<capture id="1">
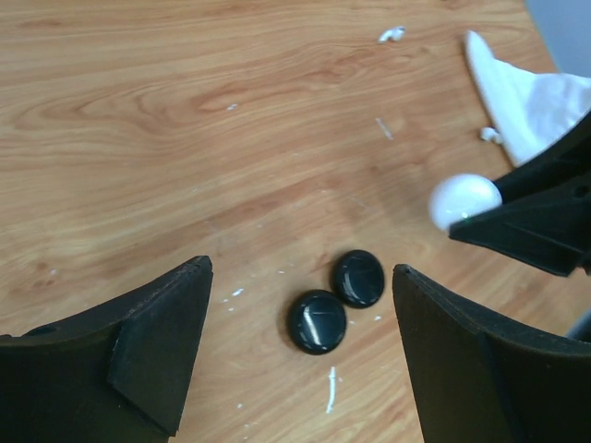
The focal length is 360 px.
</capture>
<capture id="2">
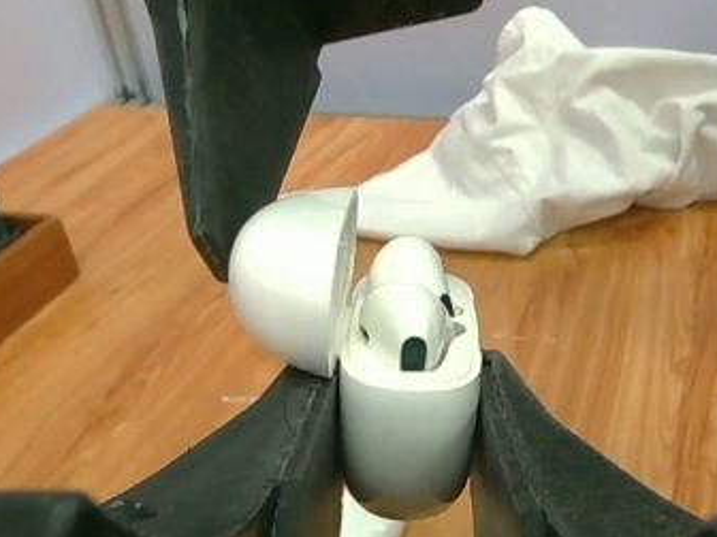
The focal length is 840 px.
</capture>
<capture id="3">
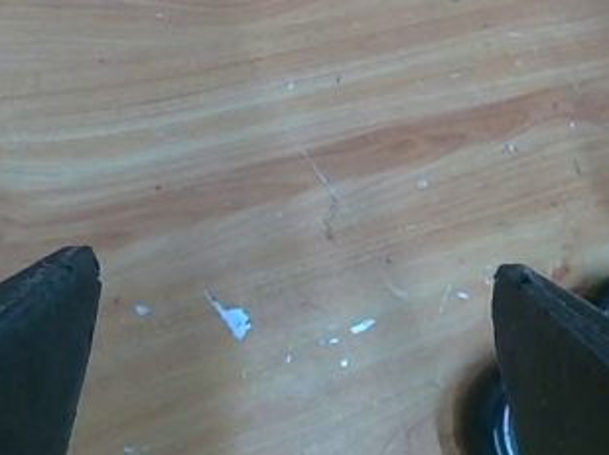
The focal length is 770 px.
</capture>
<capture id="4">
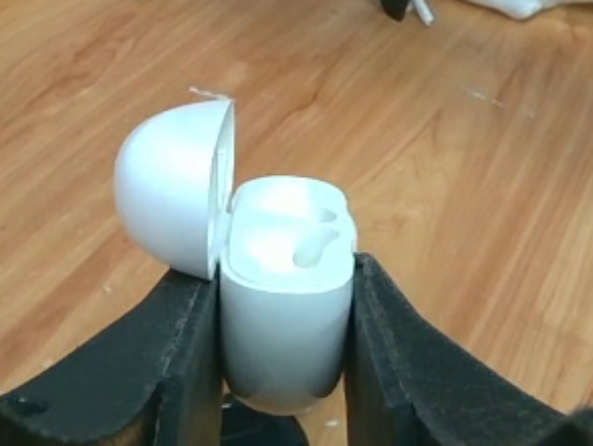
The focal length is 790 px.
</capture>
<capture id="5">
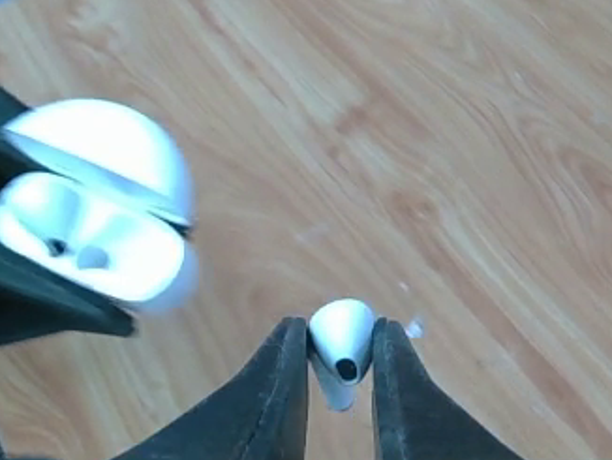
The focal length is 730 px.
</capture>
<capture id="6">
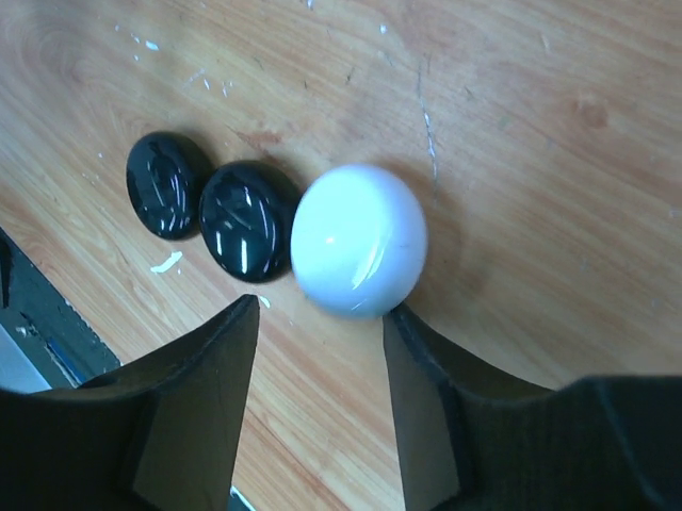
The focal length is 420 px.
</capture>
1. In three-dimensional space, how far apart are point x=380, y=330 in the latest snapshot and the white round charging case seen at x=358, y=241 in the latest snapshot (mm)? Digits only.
53
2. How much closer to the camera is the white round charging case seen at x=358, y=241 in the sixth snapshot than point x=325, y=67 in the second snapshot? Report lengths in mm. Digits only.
759
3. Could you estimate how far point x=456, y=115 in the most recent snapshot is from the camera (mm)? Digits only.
121
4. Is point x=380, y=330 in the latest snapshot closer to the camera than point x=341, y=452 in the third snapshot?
Yes.
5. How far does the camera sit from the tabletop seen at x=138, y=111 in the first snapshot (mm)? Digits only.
267
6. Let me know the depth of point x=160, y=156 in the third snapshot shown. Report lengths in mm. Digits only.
242
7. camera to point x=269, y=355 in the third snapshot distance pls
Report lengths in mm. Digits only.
240
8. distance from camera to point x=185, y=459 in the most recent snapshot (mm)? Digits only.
77
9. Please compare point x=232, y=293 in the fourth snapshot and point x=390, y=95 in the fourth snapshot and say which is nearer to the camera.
point x=232, y=293 in the fourth snapshot
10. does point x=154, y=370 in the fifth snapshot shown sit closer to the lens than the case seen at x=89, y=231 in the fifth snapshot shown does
No.
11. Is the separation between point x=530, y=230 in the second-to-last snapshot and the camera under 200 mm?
No.
